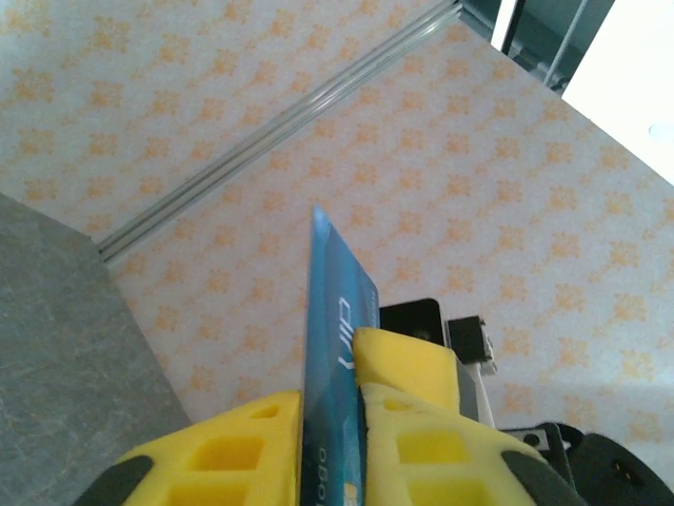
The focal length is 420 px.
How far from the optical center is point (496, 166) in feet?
2.673

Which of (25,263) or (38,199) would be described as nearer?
(25,263)

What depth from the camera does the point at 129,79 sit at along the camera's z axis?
0.626 metres

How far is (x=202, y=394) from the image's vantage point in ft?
2.481

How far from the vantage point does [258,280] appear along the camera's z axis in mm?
812

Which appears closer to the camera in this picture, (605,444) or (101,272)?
(605,444)

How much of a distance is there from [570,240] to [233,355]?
653 mm

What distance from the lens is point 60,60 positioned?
54.9cm

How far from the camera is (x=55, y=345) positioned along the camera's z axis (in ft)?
1.677

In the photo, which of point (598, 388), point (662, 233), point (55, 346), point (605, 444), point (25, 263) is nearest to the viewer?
point (605, 444)

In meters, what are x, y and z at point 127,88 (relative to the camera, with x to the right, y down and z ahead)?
(-0.316, -0.257, 0.636)

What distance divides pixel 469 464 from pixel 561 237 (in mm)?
799

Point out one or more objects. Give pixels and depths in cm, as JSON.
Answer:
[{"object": "blue card", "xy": [335, 306], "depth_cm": 11.3}]

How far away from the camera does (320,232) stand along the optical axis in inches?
4.54

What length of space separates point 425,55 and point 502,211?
403mm

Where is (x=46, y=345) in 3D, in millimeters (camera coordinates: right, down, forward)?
(-345, 110, 497)

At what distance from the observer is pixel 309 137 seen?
2.939 feet

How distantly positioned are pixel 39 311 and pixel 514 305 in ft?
2.383
